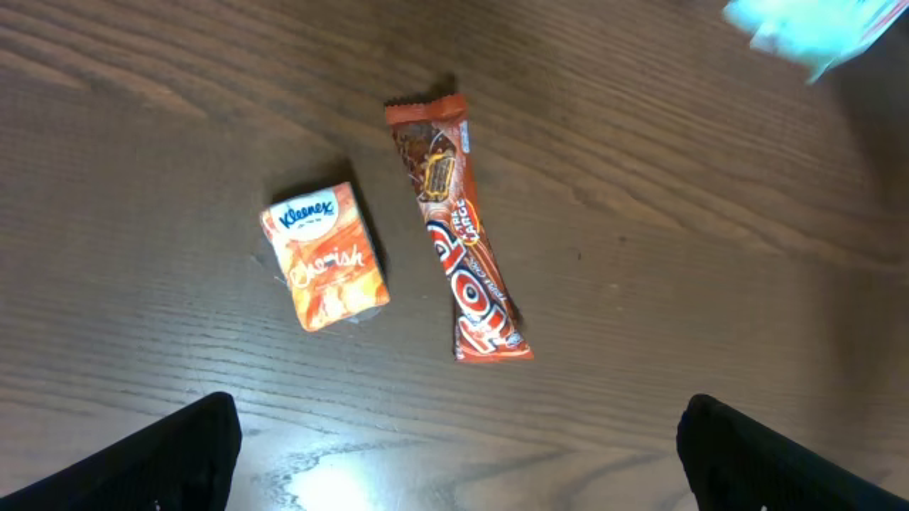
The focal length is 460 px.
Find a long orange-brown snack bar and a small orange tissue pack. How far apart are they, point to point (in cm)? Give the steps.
Long orange-brown snack bar: at (428, 125), depth: about 27.8 cm
Small orange tissue pack: at (314, 226), depth: about 25.6 cm
Difference in the image plane: about 8.8 cm
Depth difference = 27.8 - 25.6 = 2.2 cm
Total distance = sqrt(difference in the image plane^2 + depth difference^2) = sqrt(8.8^2 + 2.2^2) = 9.1 cm
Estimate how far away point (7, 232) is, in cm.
24.5
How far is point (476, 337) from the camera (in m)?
0.290
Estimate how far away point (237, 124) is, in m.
0.271
